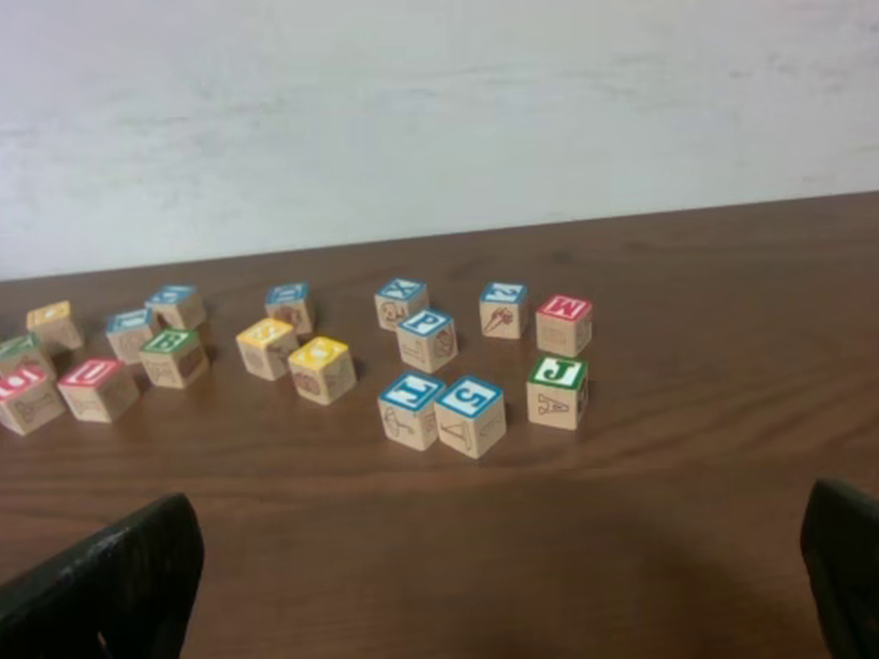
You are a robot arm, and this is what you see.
The green block at [557, 372] on the left side of the tool?
Answer:
No
Where's the yellow-topped cube at [321, 367] relative to the claw, left or right?
Answer:
Left
Compute the distance between the fingertips and the red-lettered wooden cube at [97, 387]. (Unit: m)
Answer:
~0.381 metres
if the hand moves 0.1 metres straight ahead, does it still fall short of the yellow-topped cube at [321, 367]
Answer:
Yes
